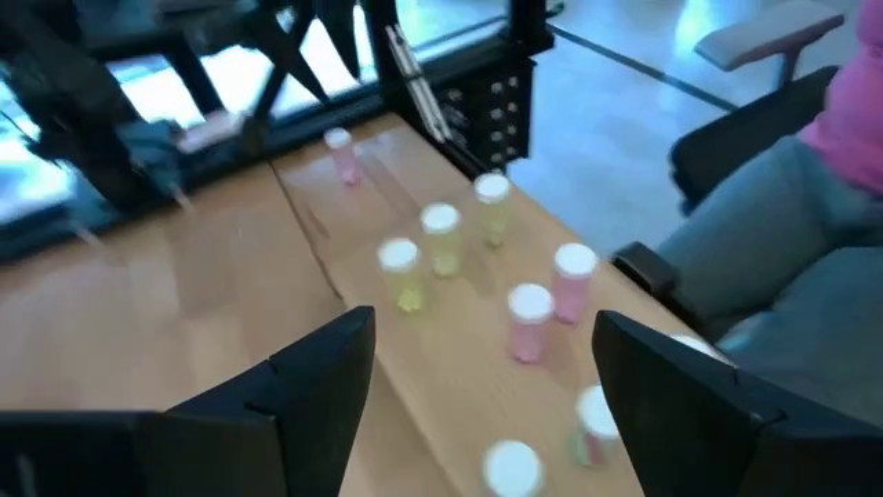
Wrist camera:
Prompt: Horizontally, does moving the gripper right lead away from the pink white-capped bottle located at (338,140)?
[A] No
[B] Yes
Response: B

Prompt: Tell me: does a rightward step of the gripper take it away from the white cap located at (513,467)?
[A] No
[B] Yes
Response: A

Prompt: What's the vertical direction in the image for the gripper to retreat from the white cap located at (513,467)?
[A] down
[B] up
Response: B

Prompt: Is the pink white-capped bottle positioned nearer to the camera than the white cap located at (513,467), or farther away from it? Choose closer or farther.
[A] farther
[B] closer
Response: A

